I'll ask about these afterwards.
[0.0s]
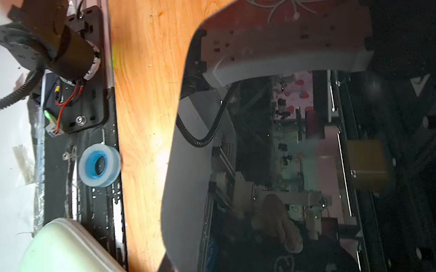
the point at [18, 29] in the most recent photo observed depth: 23 centimetres
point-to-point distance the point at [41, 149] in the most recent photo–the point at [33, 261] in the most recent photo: 15 centimetres
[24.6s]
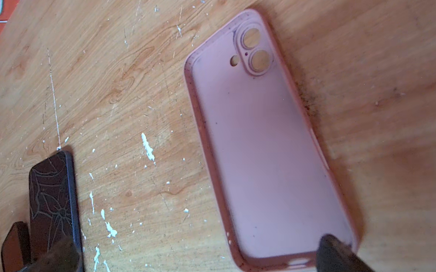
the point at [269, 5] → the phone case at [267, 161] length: 10 centimetres
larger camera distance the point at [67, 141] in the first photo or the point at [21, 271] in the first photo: the point at [67, 141] in the first photo
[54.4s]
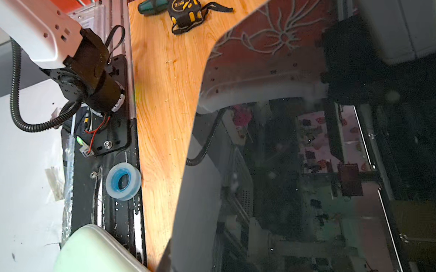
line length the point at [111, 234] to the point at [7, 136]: 32 centimetres
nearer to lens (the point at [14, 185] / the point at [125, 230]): the point at [125, 230]
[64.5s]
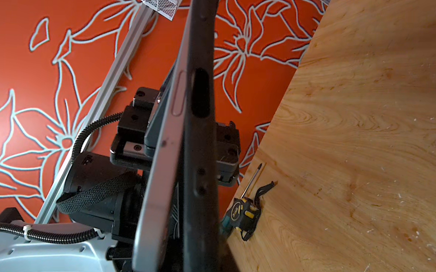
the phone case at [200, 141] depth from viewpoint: 8 centimetres
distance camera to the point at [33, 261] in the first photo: 27 centimetres
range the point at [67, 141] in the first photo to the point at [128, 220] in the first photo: 14 centimetres
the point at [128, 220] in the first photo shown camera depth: 31 centimetres
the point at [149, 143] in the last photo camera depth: 17 centimetres
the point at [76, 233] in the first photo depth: 28 centimetres
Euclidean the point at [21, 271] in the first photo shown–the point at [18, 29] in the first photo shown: 25 centimetres
